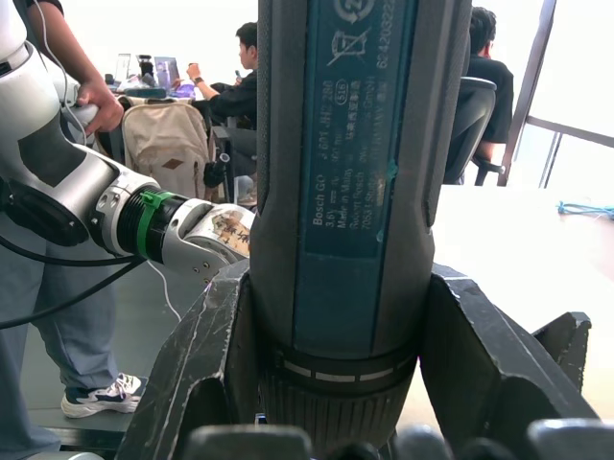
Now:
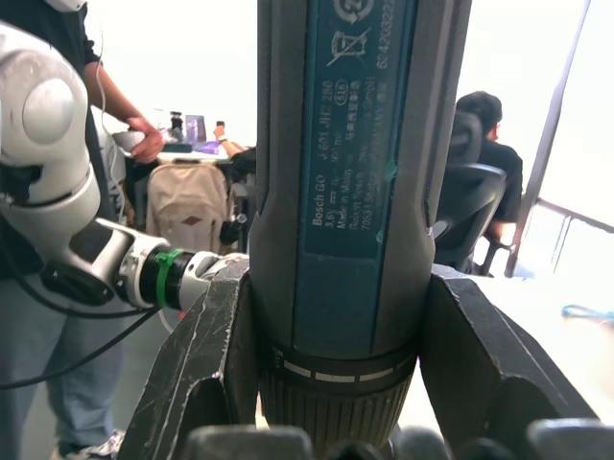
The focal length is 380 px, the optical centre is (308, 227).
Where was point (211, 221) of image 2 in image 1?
[193, 164]
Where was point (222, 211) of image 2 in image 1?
[203, 152]
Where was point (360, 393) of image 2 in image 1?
on the gripper
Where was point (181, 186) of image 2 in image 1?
[157, 127]
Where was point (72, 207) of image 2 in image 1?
[10, 88]
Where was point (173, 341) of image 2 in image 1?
on the gripper
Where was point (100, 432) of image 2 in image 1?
[105, 375]
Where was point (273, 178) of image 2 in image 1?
on the gripper
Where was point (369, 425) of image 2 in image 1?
on the gripper
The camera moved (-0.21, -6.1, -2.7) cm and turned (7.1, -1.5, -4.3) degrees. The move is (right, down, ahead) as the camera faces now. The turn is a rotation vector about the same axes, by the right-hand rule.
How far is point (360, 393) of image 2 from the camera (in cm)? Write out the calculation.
Match in image 1: it moves with the camera, so can't triangulate
Estimated depth: about 7.8 cm
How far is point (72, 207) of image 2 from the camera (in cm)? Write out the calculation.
Match in image 1: (10, 88)
Lens distortion: small
Corrected for the turn = (10, 88) rotated by (-7.1, 1.5, 4.3) degrees = (46, 121)
Parallax in y = 121 - 207 = -86 px
Pixels from centre = 121 - 227 = -106 px
Depth = (focal length * move down - pixels from centre * move ahead) / parallax = (380 * (-6.1) - (-106) * (-2.7)) / (-86) = (-2318 - 286.2) / (-86) = -2604.2 / (-86) = 30.3 cm
